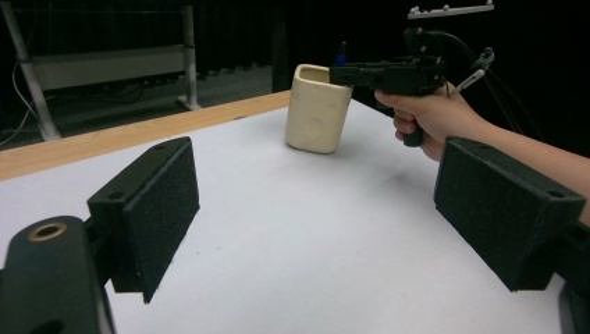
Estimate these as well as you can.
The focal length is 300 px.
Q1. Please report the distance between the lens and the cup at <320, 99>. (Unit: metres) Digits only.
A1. 0.400

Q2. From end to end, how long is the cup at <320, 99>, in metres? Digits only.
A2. 0.125

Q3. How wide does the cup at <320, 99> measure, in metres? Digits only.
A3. 0.078

